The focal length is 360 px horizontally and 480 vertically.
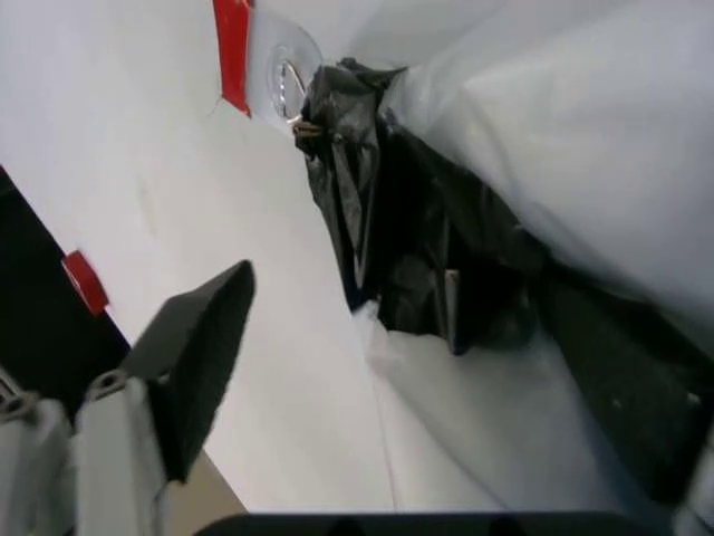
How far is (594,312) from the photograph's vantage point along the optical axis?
0.308 ft

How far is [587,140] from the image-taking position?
89 millimetres

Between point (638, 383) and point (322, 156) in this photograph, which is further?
point (322, 156)

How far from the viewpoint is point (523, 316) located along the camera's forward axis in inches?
4.88

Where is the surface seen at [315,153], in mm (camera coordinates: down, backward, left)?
(-35, -141, 15)

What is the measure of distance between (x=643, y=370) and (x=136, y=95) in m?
0.358

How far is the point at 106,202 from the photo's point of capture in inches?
19.11

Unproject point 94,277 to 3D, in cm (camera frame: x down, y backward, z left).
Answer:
(0.8, -76.2, 55.0)

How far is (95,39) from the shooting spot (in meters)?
0.315

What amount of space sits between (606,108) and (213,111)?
225mm

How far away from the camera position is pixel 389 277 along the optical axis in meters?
0.130

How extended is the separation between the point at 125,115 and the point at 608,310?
388 millimetres

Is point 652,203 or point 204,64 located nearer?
point 652,203

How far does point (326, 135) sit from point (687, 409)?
114mm

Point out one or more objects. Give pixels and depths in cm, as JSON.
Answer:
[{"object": "hook", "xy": [292, 87], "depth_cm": 18.1}]

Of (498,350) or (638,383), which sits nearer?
(638,383)

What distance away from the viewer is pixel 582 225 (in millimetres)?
99

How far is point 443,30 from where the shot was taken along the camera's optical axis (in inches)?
4.69
